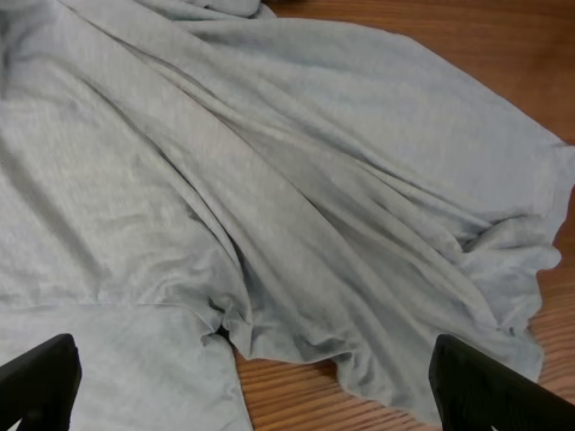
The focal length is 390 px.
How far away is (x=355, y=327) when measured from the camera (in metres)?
0.33

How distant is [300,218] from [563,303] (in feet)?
1.03

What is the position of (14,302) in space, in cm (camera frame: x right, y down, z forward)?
(-17.2, 5.5, 23.1)

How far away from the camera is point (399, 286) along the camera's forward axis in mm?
341

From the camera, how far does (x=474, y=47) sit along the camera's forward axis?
357 mm

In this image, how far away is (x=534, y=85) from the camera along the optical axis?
1.270 feet

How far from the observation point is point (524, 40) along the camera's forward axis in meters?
0.38

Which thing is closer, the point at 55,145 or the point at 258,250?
the point at 55,145

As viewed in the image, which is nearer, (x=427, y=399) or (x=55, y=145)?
(x=55, y=145)

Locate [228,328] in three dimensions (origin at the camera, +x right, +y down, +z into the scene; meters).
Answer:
(-0.044, 0.084, 0.286)

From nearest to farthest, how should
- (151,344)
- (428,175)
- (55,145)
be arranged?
(55,145), (151,344), (428,175)

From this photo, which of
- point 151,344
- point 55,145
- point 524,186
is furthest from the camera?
point 524,186

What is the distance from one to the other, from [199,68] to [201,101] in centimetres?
2.2

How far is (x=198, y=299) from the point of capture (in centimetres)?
27.6

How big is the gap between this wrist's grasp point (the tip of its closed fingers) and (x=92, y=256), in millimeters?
194

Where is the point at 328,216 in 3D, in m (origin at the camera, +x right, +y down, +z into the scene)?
(0.032, 0.001, 0.312)

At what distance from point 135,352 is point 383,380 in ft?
0.69

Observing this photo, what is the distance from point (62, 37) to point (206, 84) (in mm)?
94

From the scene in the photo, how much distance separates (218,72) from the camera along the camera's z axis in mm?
272

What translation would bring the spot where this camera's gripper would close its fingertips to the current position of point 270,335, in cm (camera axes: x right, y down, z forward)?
(-0.5, 5.8, 20.3)

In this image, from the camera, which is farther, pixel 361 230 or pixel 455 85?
pixel 455 85

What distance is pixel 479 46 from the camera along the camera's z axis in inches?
14.13

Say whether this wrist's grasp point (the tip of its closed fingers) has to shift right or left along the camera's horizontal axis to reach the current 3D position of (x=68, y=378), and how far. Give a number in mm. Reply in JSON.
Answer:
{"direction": "left", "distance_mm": 43}

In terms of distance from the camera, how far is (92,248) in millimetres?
247

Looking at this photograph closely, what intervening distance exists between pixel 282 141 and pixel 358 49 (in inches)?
3.92

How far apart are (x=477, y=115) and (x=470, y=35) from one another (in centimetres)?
7.0

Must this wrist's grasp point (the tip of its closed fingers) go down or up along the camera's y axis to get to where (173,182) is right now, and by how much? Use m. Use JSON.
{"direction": "up", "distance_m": 0.057}
